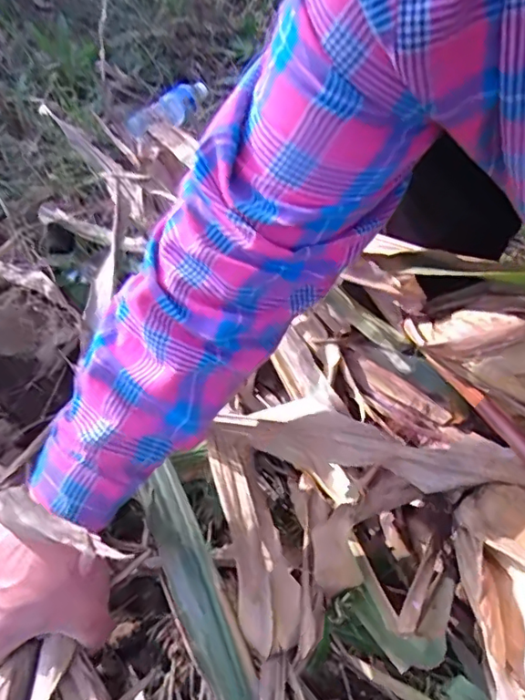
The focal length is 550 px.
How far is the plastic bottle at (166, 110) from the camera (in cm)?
112.3
